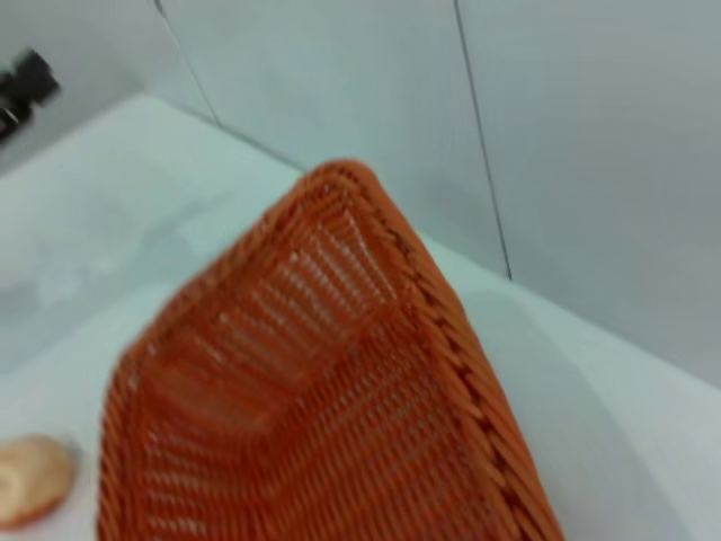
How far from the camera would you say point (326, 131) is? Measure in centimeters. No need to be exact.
It's 54 cm away.
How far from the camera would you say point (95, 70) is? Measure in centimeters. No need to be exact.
It's 83 cm away.
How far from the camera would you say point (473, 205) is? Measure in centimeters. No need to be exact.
It's 44 cm away.
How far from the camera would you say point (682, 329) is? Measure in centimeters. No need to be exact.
It's 36 cm away.
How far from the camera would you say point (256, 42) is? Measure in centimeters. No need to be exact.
It's 53 cm away.
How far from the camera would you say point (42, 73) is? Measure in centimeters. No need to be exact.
It's 45 cm away.
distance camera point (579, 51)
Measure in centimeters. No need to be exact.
Point (579, 51) sits about 31 cm away.
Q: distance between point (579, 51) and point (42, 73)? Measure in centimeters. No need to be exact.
It comes to 34 cm.
